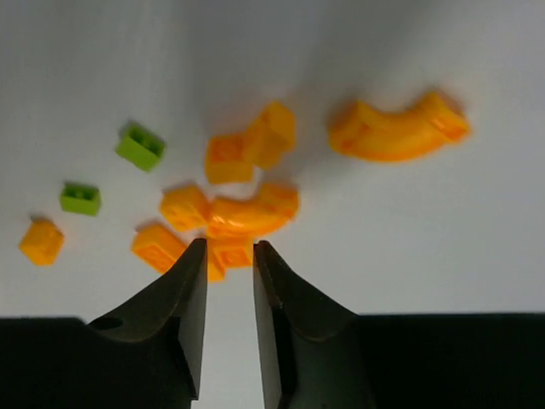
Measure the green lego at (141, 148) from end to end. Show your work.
True span ≈ 1.6 cm
Endpoints: (122, 136), (159, 160)
Apparent span = sqrt((159 - 122)^2 + (160 - 136)^2) = 44 px
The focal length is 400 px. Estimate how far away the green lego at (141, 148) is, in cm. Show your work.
Distance from the camera = focal length * true span / apparent span = 400 * 1.6 / 44 = 14.5 cm
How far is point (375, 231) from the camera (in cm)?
17.2
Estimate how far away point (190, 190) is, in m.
0.164
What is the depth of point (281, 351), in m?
0.068
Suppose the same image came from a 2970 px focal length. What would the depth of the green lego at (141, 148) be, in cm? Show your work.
Distance from the camera = focal length * true span / apparent span = 2970 * 1.6 / 44 = 108.0 cm
